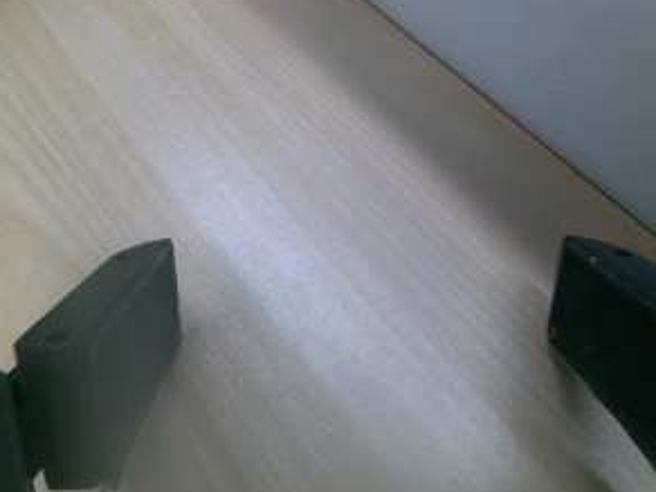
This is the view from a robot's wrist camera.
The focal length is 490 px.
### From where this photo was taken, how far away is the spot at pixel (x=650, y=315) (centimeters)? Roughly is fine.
Approx. 7 centimeters

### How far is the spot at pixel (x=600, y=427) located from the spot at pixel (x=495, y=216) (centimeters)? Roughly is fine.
Approx. 5 centimeters

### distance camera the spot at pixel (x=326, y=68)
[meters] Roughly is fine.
Approx. 0.14 meters

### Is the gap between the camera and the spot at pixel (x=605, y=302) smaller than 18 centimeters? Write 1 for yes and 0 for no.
1

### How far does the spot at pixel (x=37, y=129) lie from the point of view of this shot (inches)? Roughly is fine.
Approx. 5 inches

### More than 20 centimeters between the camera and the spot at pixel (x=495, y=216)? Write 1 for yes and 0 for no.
0

